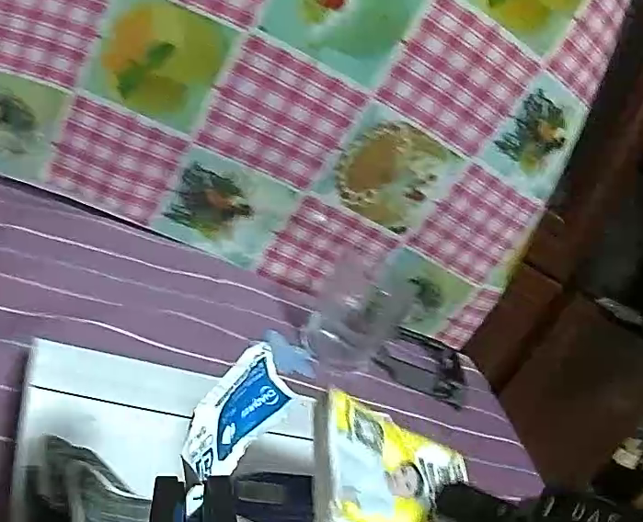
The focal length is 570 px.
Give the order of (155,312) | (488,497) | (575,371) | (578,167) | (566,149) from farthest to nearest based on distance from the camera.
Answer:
(575,371) → (578,167) → (566,149) → (155,312) → (488,497)

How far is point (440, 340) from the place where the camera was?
719 millimetres

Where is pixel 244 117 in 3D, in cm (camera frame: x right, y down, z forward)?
(-6.8, -13.6, 51.8)

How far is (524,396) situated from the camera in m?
0.789

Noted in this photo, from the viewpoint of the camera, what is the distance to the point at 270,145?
53.8 centimetres

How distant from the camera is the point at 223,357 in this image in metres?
0.455

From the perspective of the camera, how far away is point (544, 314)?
0.738 metres

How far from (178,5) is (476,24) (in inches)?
10.41

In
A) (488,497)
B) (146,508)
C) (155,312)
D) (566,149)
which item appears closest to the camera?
(146,508)

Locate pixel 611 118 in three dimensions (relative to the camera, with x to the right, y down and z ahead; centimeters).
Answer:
(37.5, -18.9, 63.6)

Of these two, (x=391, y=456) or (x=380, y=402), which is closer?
(x=391, y=456)

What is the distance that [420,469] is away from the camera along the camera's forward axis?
26.6cm

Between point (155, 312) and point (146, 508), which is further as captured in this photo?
point (155, 312)

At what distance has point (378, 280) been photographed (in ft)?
1.657

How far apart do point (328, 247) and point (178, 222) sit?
0.163 m

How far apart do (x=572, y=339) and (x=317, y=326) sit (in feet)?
1.424

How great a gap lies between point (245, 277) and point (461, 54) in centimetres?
31.7

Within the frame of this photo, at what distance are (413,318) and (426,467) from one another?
0.424 meters

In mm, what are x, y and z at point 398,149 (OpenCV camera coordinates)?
(79, -110, 548)

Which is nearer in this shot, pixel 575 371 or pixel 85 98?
pixel 85 98

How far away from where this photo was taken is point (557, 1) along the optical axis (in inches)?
18.21

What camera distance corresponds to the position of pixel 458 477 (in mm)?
283

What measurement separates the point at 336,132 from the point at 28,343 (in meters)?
0.337
